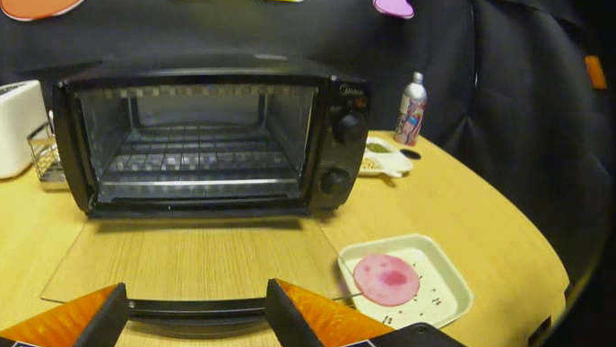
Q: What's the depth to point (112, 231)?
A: In camera coordinates, point (112, 231) has a depth of 9.9 in.
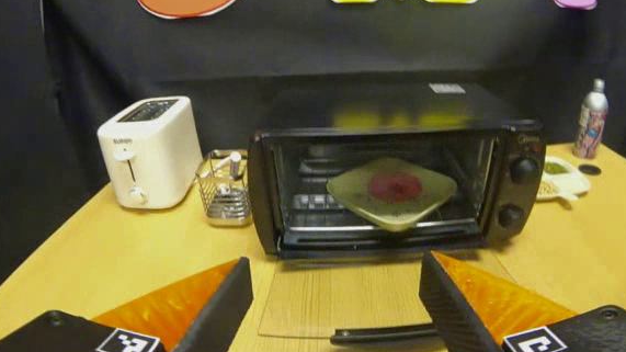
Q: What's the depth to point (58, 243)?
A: In camera coordinates, point (58, 243) has a depth of 16.4 in.
